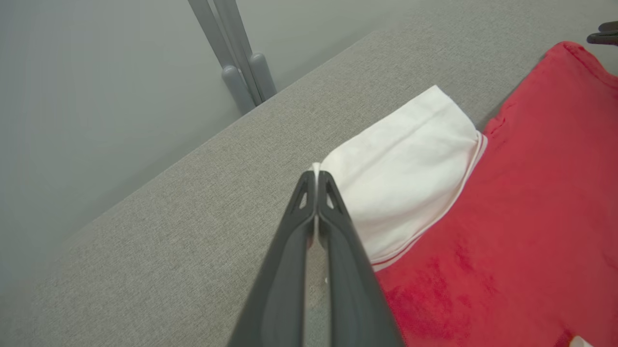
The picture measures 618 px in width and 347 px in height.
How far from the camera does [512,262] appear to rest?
187 millimetres

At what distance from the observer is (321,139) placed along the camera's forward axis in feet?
0.862

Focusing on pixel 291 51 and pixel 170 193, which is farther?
pixel 291 51

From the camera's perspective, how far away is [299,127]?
277 millimetres

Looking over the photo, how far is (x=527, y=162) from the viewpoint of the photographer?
0.740 feet

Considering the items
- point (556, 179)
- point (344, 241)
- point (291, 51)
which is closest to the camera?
point (344, 241)

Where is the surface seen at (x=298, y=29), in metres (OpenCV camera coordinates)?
(-0.024, -0.331, 0.571)

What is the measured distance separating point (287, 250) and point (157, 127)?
55.6 cm

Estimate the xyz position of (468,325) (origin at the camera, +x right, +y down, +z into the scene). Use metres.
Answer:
(0.118, 0.118, 0.167)

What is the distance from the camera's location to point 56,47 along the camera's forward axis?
319mm

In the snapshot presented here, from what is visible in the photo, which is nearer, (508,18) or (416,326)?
(416,326)

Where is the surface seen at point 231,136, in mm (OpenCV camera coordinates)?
(-94, -36, 293)

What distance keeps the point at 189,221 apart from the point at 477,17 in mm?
493

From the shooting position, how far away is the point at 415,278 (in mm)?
181

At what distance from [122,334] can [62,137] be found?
400 millimetres

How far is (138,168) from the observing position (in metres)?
0.545

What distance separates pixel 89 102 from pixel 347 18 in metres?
0.625

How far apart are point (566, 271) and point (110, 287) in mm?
397

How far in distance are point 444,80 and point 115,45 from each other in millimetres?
492

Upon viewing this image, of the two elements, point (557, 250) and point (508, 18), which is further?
point (508, 18)

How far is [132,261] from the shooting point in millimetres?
217

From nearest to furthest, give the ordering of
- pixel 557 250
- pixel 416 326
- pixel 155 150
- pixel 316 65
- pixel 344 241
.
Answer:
pixel 344 241 → pixel 416 326 → pixel 557 250 → pixel 155 150 → pixel 316 65

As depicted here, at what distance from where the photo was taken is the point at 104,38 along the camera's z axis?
1.150ft
